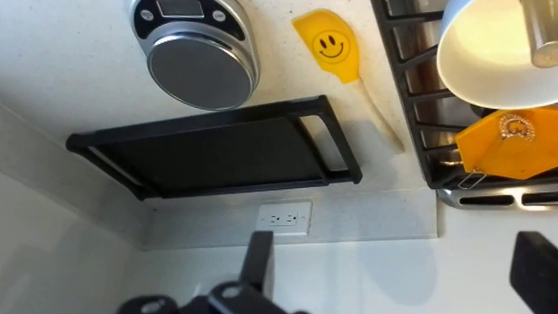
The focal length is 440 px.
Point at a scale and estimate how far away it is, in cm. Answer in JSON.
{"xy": [188, 16], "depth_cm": 48.0}
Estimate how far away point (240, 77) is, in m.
0.532
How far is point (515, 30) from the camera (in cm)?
43.6
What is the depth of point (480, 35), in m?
0.441
